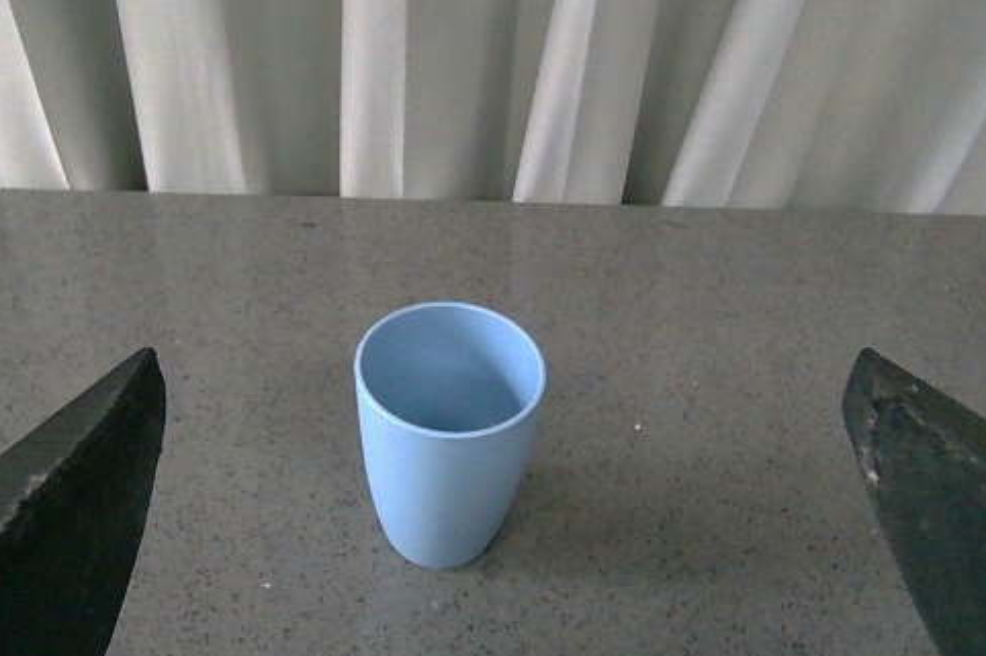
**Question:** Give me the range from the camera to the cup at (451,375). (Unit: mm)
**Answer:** 384 millimeters

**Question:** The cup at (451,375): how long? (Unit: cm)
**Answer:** 12 centimeters

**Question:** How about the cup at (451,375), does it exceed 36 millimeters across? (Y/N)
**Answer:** Y

